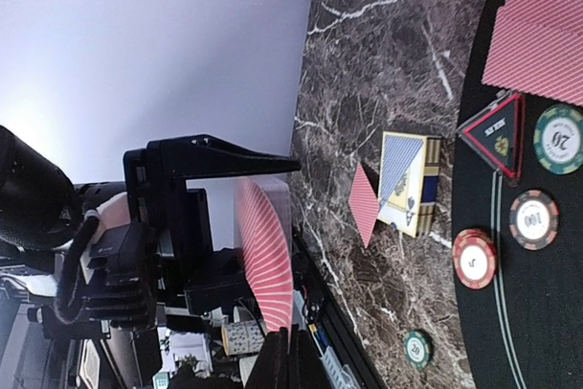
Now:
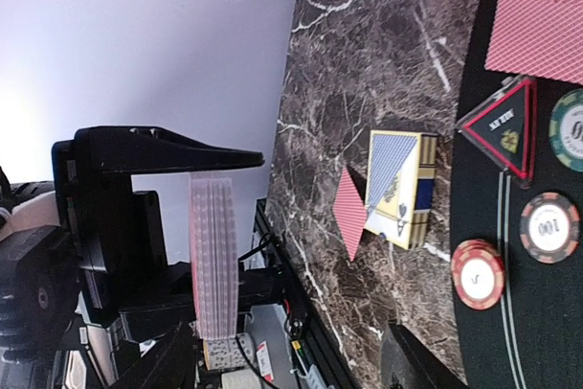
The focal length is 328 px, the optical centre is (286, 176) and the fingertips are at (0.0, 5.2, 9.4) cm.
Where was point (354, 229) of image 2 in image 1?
[368, 219]
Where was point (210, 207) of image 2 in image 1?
[265, 205]
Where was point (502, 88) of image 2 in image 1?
[496, 100]
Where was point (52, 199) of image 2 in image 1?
[124, 200]
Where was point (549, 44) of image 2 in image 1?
[537, 64]
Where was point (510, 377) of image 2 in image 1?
[503, 349]
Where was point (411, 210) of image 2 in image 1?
[418, 203]
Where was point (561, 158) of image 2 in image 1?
[543, 162]
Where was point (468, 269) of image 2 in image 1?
[466, 254]
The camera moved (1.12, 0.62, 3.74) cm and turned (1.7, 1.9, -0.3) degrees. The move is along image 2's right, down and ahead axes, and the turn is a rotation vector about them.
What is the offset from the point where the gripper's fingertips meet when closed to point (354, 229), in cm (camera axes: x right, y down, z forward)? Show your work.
Same point in image 1: (368, 219)
Lens distortion: small
With the camera's turn undone = (368, 219) rotated by (-1.7, -1.9, 0.3) degrees = (357, 229)
Disparity in x = 357 - 354 = 3 px, too small to triangulate
Depth by eye: about 31.9 cm
Right of the camera: about 6.8 cm
Down from the camera: about 5.2 cm
From the fingertips = (right, down, depth) - fingertips = (6.8, 5.2, 31.9) - (0.0, 5.2, 9.4) = (6.8, 0.0, 22.5) cm
Is that point where the fingertips would close? no
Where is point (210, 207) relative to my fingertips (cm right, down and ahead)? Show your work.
Same point in image 1: (265, 205)
Lens distortion: small
With the camera's turn undone = (265, 205) rotated by (-1.7, -1.9, 0.3) degrees = (254, 215)
Disparity in x = 254 - 210 = 44 px
Pixels from centre = 254 - 286 = -32 px
Depth = (focal length * move right - pixels from centre * move ahead) / disparity = (328 * 1.12 - (-32) * 3.74) / 44 = (367.36 - (-119.68)) / 44 = 487.04 / 44 = 11.1 cm
Right of the camera = (x - centre x) * depth / focal length = (210 - 286) * 11.1 / 328 = -2.6 cm
Down from the camera = (y - centre y) * depth / focal length = (207 - 176) * 11.1 / 328 = 1.0 cm
From the fingertips = (right, down, depth) - fingertips = (-2.6, 1.0, 11.1) - (0.0, 5.2, 9.4) = (-2.6, -4.2, 1.7) cm
Is that point where the fingertips would close? no
